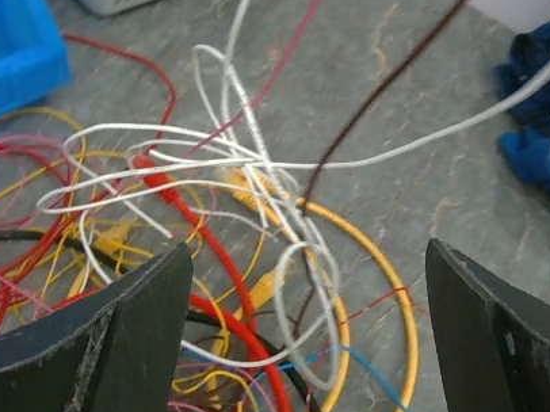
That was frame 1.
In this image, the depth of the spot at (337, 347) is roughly thirty-four centimetres.
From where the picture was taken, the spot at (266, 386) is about thirty-two centimetres away.
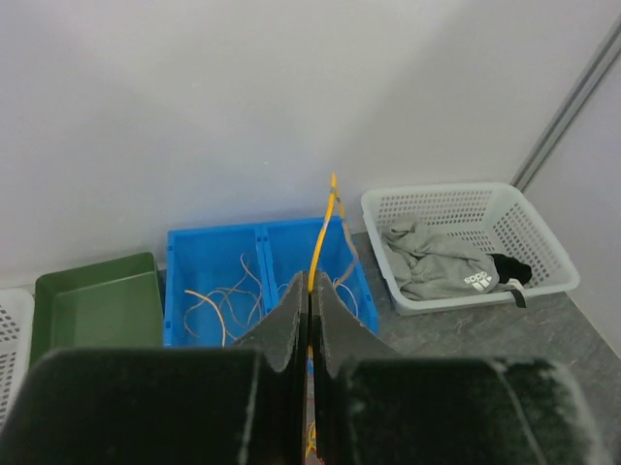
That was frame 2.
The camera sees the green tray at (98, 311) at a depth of sixty-four centimetres.
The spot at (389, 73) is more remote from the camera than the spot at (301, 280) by forty-four centimetres.
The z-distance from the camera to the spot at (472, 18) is fifty-four centimetres.
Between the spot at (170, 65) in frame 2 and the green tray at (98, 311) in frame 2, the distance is forty-three centimetres.
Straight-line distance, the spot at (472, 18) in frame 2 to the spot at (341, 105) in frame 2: twenty-two centimetres.
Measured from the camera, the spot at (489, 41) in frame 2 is fifty-seven centimetres away.
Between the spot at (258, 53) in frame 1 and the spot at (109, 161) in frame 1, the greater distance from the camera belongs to the spot at (258, 53) in frame 1.
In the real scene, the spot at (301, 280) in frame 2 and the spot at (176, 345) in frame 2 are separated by forty-six centimetres, point to point.
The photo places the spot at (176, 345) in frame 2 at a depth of fifty-three centimetres.
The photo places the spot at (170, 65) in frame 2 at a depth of forty-seven centimetres.
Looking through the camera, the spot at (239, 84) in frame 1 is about forty-seven centimetres away.
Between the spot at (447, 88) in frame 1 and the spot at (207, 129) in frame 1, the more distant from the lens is the spot at (447, 88) in frame 1.
